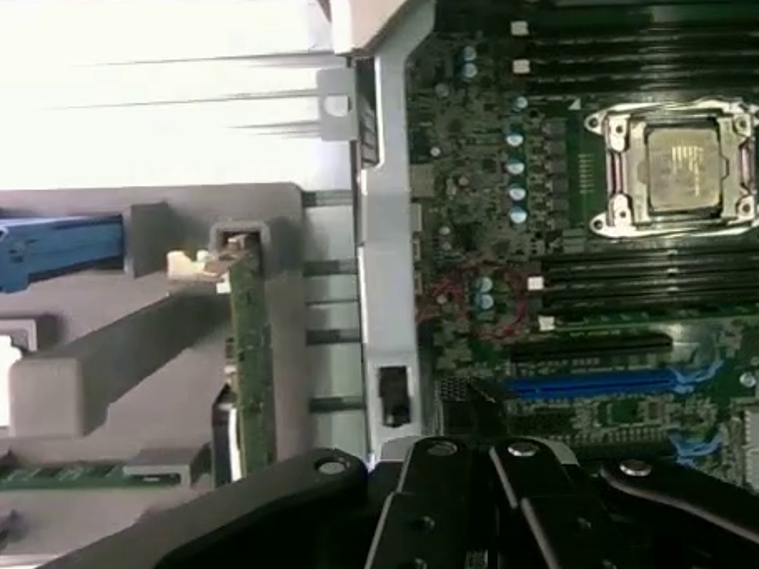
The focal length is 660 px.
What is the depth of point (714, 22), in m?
0.36
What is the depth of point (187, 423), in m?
0.37
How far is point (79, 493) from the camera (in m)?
0.37
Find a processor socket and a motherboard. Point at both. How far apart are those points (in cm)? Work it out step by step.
Processor socket: pixel (679, 155), depth ≈ 35.5 cm
Motherboard: pixel (643, 180), depth ≈ 35.6 cm
Gap in the image plane ≈ 2.4 cm
Depth gap = 35.6 - 35.5 = 0.1 cm
Total distance = sqrt(gap in the image plane^2 + depth gap^2) = sqrt(2.4^2 + 0.1^2) = 2.4 cm
